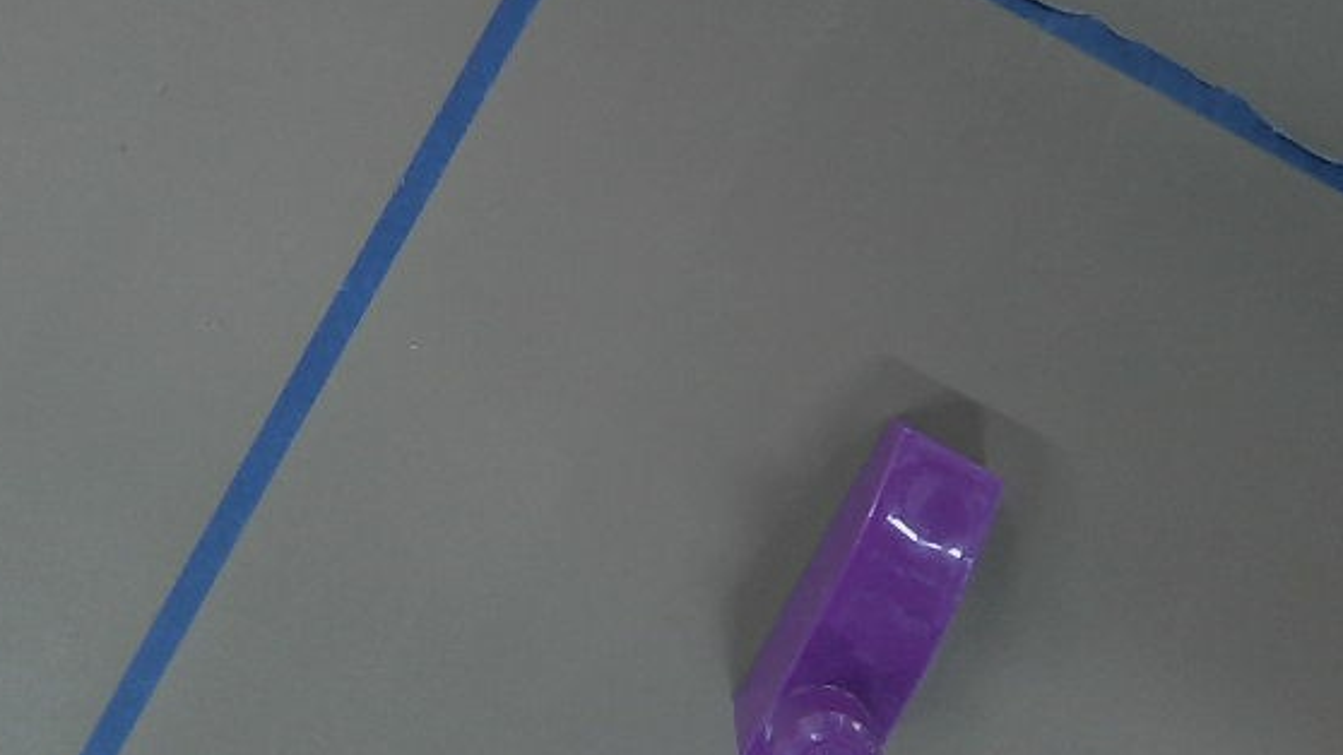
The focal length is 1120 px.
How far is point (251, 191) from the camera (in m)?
0.33
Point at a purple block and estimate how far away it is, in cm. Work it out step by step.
Location: (853, 645)
Endpoints: (796, 589), (932, 657)
Span in the image = sqrt((932 - 796)^2 + (657 - 589)^2) = 152 px
Real span: about 4.0 cm
Distance from the camera = focal length * real span / span in the image = 1120 * 4.0 / 152 = 29.5 cm
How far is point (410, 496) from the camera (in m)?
0.32
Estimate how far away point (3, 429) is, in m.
0.33
